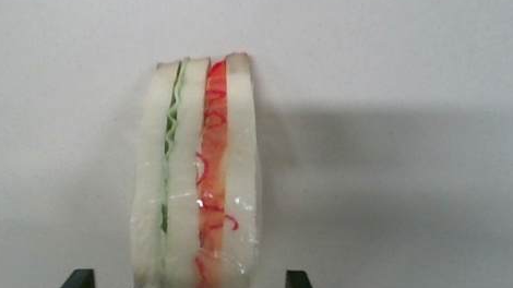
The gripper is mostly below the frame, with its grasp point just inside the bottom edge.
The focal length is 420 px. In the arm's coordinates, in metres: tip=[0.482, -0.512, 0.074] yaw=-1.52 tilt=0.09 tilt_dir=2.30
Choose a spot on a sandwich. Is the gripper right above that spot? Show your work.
Sandwich: pixel (198, 207)
Spot straight below the gripper: (193, 284)
Error right in the picture ~ 0.001 m
Error up in the picture ~ 0.028 m
Picture right, in the arm's axes = (cos(yaw), sin(yaw)) = (cos(-1.52), sin(-1.52)) = (0.051, -0.999)
Picture up, in the arm's axes = (-sin(yaw), cos(yaw)) = (0.999, 0.051)
Move = error right * picture right + error up * picture up = 0.001 * (0.051, -0.999) + 0.028 * (0.999, 0.051) = (0.028, 0.000) m
Target = tip + move = (0.482, -0.512) + (0.028, 0.000) = (0.510, -0.512) m
Length of the move = sqrt(0.028**2 + 0.000**2) = 0.028 m
Lined up (within 0.02 m)? 0.028 >= 0.02, so no
